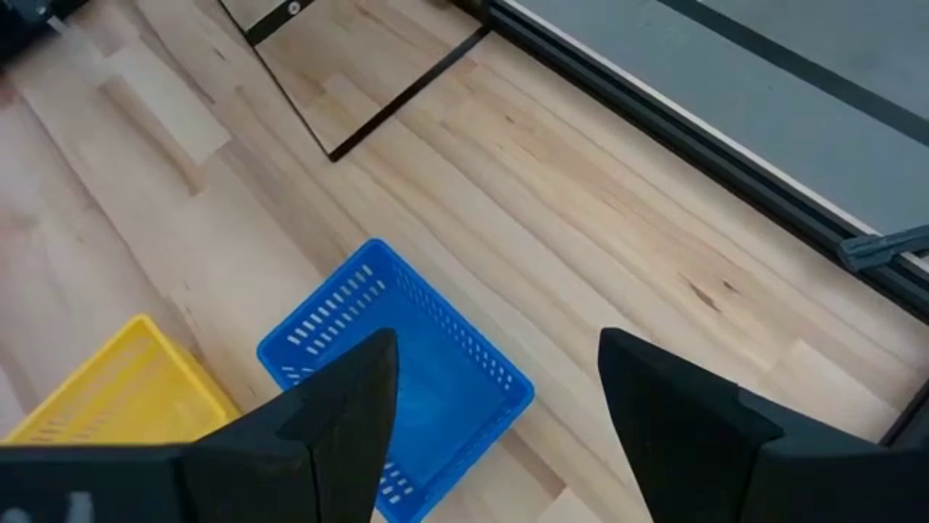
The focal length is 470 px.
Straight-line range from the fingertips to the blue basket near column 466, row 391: 24 cm.
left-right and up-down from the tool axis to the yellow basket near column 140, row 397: 26 cm to the left and 17 cm down.
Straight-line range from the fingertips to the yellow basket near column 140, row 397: 37 cm.
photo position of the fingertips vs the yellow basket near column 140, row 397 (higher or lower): Higher.
